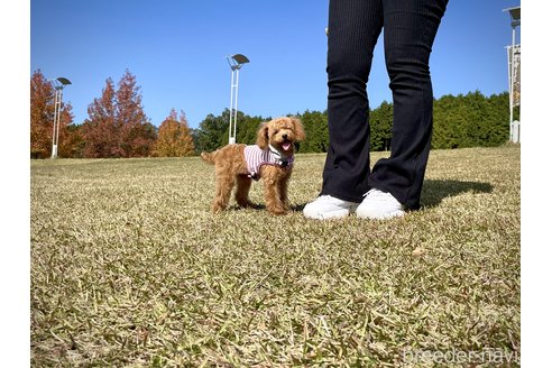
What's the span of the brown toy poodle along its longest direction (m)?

0.43

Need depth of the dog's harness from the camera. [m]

2.28

